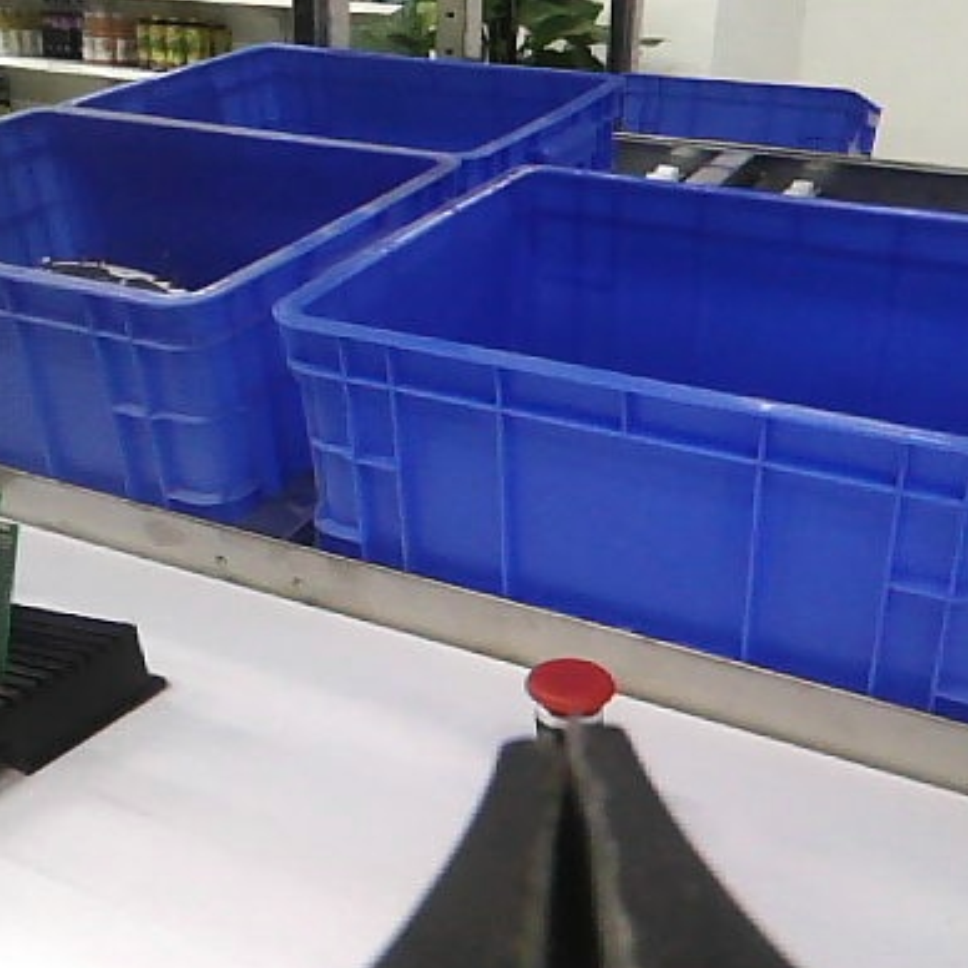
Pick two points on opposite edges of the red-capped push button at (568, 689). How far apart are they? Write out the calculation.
Physical span ~ 3.5 cm
Opposite edges: (535, 699), (612, 678)
Span in pixels = sqrt((612 - 535)**2 + (699 - 678)**2) = 80 px
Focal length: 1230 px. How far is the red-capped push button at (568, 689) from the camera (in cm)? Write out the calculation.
Distance from the camera = focal length * physical span / span in pixels = 1230 * 3.5 / 80 = 53.8 cm
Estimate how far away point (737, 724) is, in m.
0.635
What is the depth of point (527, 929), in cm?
8.0
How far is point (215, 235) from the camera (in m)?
1.052
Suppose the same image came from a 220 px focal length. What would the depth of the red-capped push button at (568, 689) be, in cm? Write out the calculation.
Distance from the camera = focal length * physical span / span in pixels = 220 * 3.5 / 80 = 9.6 cm
